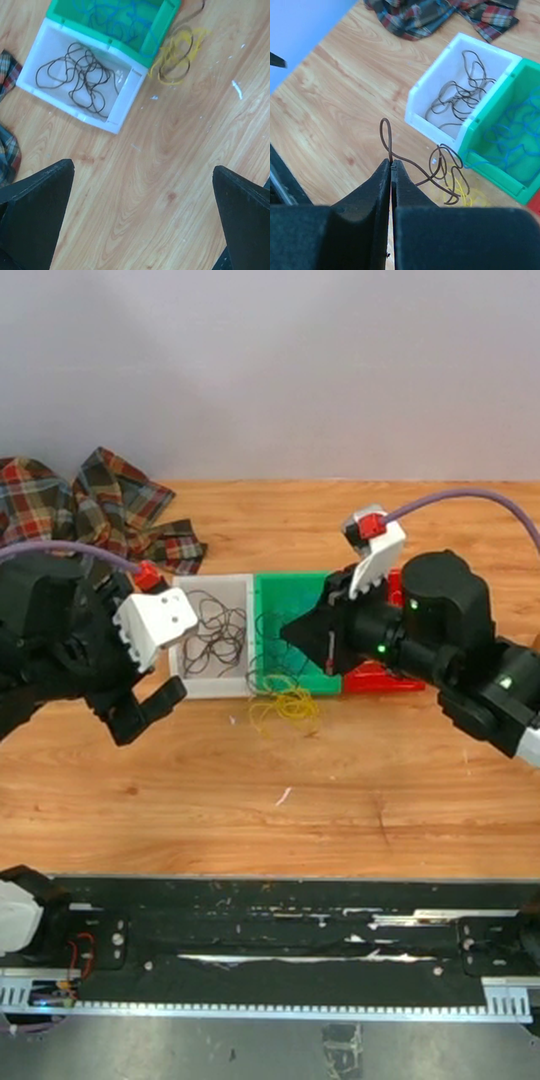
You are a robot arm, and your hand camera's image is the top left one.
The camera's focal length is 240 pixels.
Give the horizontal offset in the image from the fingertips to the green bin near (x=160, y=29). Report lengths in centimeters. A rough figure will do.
right 2 centimeters
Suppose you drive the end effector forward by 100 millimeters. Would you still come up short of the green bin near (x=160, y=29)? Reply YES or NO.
YES
